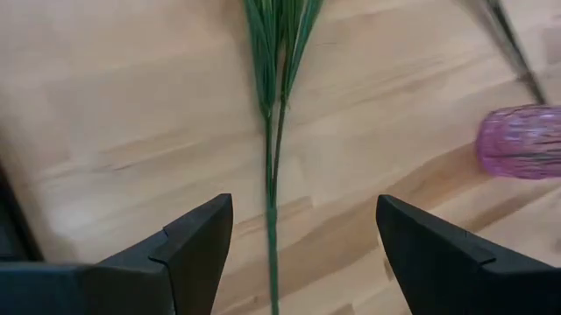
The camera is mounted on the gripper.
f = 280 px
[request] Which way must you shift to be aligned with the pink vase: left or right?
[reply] Right.
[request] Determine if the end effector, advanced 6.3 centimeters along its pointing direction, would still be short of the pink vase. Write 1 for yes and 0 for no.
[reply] 1
